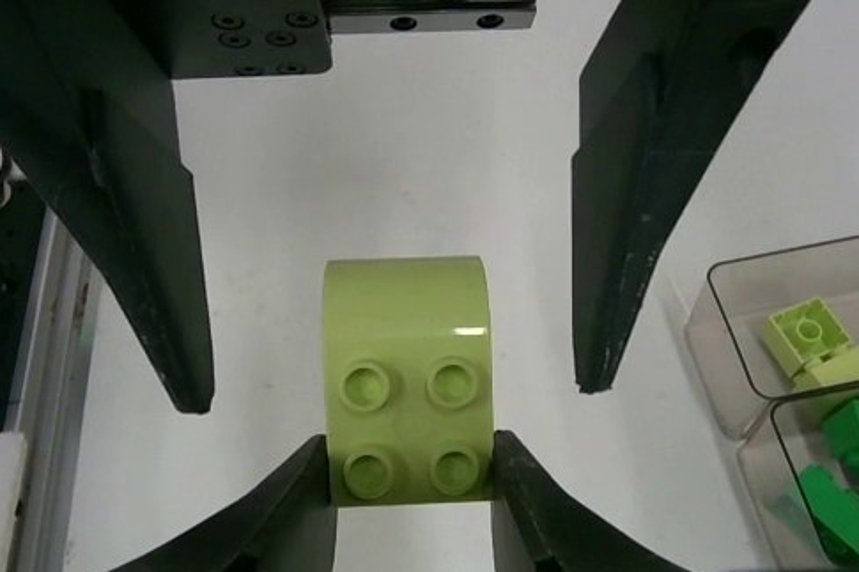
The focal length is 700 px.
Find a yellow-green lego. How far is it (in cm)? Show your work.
Pixel: (408, 328)
Edges: (404, 259), (412, 503)
Span in the image = sqrt((412 - 404)^2 + (503 - 259)^2) = 244 px
True span ≈ 4.9 cm
Distance = focal length * true span / span in the image = 700 * 4.9 / 244 = 14.1 cm
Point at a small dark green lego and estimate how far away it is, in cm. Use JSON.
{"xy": [845, 523], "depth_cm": 31.9}
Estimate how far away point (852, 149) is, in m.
0.451
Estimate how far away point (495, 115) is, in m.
0.496
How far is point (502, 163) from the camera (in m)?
0.475
